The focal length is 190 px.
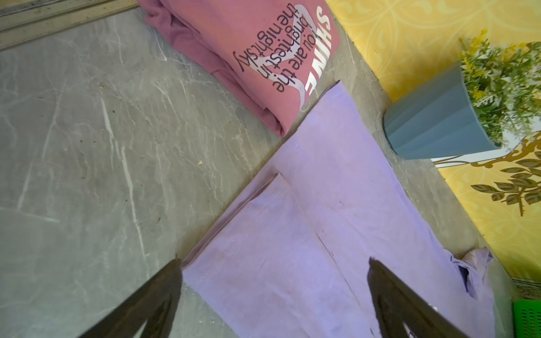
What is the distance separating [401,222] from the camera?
1.059 ft

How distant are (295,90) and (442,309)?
16.78 inches

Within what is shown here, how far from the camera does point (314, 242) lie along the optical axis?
0.226 metres

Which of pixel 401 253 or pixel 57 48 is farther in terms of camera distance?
pixel 401 253

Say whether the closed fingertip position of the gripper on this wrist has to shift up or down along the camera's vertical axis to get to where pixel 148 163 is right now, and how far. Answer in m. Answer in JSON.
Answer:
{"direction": "up", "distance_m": 0.051}

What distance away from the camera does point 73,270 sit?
0.418 feet

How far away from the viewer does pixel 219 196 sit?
185 millimetres

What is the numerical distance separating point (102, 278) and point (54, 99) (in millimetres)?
129

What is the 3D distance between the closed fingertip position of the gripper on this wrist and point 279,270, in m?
0.115

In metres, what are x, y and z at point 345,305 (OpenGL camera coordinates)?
(0.088, -0.160, -0.227)

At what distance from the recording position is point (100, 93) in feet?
0.511

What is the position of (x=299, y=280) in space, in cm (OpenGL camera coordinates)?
(3.0, -11.9, -20.6)

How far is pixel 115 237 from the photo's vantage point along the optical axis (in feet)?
0.463

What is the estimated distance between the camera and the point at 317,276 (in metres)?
0.218

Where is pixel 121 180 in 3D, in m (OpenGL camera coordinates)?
(-0.121, -0.012, -0.150)

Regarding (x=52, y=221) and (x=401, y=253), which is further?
(x=401, y=253)

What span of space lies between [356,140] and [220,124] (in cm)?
22.1

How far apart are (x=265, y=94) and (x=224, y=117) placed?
51 mm

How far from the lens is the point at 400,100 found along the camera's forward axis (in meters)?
0.345

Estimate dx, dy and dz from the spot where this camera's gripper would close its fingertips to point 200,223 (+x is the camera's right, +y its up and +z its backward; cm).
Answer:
(-6.5, 0.0, -7.6)

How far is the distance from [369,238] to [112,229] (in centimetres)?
29.8

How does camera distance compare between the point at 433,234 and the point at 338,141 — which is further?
the point at 433,234

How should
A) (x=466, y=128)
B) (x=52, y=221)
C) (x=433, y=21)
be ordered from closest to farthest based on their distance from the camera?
1. (x=52, y=221)
2. (x=466, y=128)
3. (x=433, y=21)

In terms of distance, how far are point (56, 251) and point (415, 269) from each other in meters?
0.438

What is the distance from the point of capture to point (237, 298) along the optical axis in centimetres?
17.2

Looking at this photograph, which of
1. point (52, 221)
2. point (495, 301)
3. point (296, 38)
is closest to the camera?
point (52, 221)

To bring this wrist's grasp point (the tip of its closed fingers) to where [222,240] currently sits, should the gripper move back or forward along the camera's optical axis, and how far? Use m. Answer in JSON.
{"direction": "forward", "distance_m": 0.081}
